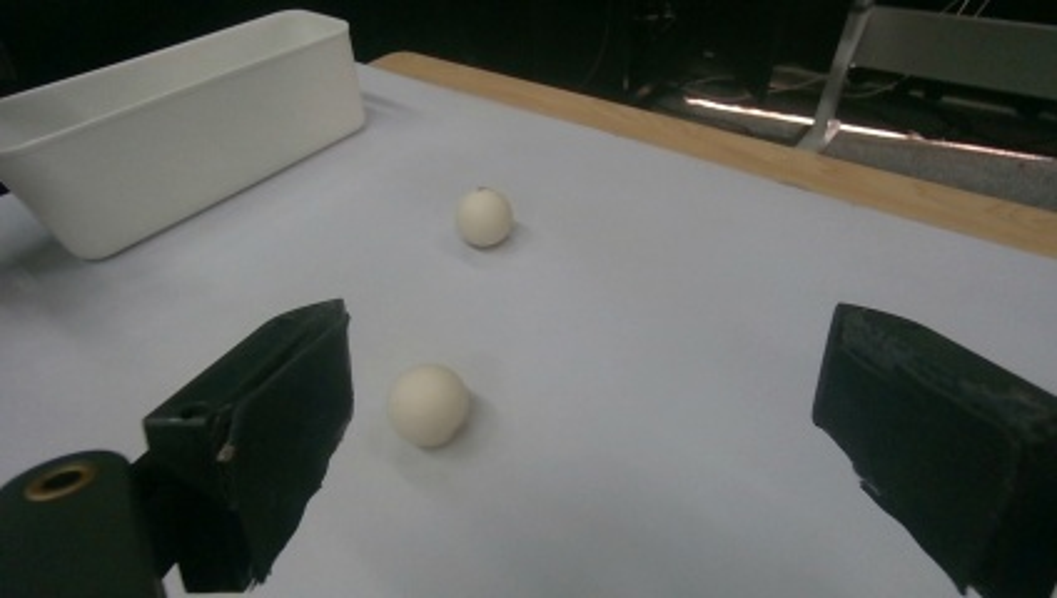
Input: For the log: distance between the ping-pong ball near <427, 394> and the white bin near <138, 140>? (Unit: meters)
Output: Roughly 0.300 meters.
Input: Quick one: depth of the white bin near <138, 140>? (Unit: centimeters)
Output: Roughly 37.5 centimeters.
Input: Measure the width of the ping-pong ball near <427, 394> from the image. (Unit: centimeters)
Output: Roughly 3.6 centimeters.
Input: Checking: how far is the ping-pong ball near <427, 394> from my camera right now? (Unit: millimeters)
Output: Roughly 251 millimeters.
